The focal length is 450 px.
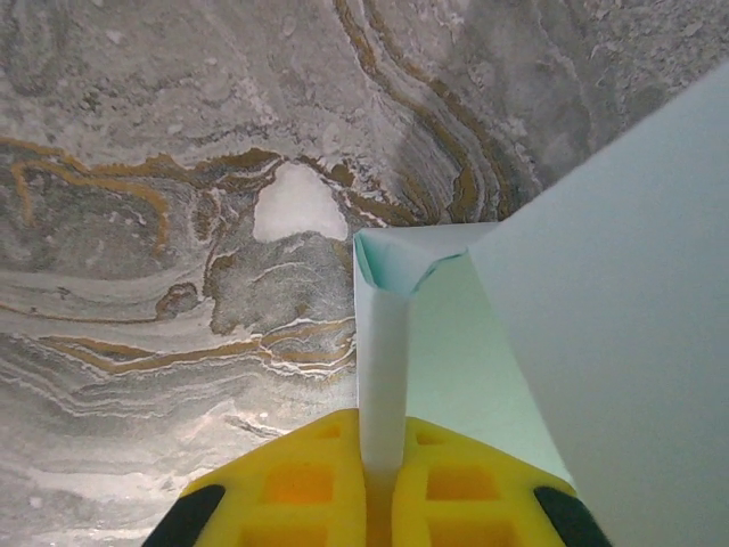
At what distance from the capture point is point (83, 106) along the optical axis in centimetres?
8.6

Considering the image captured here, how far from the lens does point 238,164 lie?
9.6 cm

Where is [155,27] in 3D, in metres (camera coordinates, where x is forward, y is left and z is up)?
(0.086, 0.042, 0.048)

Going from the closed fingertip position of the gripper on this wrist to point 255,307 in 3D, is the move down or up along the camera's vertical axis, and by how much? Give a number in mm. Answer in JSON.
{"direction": "up", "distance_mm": 27}

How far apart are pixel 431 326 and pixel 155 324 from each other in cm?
6.4

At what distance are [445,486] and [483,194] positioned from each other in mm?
70

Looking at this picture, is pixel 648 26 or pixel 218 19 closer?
pixel 218 19

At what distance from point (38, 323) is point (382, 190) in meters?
0.08

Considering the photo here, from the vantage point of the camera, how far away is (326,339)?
0.11 meters

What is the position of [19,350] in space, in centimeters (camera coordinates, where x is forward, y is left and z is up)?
(9.3, 7.3, -1.6)

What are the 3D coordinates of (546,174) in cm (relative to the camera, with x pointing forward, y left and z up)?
(11.6, -4.6, 2.6)

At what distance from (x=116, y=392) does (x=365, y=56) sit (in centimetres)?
9.3

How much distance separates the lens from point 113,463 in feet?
0.34

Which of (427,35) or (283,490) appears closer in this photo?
(283,490)

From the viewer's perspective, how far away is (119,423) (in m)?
0.10

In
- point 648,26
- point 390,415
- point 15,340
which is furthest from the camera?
point 648,26

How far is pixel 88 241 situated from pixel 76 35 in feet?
0.13

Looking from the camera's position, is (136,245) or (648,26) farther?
(648,26)

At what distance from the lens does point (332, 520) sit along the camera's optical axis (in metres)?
0.06

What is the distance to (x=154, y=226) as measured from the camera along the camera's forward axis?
0.309 ft

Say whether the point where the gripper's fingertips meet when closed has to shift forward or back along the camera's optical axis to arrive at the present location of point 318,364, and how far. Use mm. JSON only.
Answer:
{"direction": "forward", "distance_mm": 19}

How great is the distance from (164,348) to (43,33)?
65mm

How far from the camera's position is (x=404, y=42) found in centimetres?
9.9

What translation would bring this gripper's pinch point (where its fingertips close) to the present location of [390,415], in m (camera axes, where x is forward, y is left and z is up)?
(-0.023, -0.002, 0.013)

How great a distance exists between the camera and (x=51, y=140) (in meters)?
0.09

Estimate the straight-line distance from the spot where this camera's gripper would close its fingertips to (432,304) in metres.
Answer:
0.03

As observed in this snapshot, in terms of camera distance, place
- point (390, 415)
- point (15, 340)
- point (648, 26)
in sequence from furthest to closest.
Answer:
point (648, 26), point (15, 340), point (390, 415)
